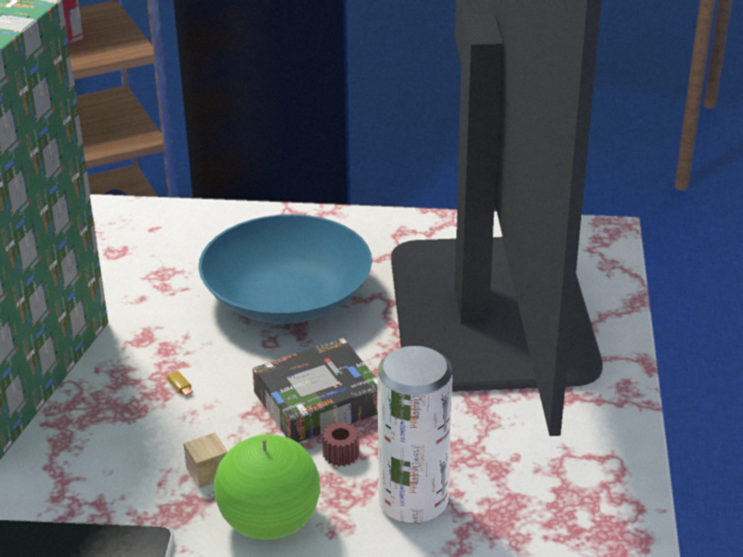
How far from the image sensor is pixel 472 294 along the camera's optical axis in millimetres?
1221

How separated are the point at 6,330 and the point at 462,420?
369 mm

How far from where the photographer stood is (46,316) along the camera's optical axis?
1.145 metres

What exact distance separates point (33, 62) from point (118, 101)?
1.258m

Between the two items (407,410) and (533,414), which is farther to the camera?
(533,414)

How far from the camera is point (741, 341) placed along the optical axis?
2530 mm

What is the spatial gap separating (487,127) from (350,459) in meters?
0.286

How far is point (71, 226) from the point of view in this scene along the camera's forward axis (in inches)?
45.59

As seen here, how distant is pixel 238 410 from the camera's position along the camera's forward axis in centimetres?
116.0

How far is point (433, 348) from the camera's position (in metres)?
1.210

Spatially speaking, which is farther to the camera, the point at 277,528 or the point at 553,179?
the point at 277,528

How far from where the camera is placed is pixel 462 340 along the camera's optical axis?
3.999 ft

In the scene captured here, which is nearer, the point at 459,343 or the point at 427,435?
the point at 427,435

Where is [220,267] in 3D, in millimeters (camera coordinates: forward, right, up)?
(1291, -139, 10)

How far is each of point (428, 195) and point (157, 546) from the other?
1.972m

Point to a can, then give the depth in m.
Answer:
(413, 433), 0.996 m

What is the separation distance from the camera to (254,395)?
117.6 cm

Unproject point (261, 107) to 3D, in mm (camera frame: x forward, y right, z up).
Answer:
(2547, -200, 311)

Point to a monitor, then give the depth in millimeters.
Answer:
(533, 201), 973 millimeters
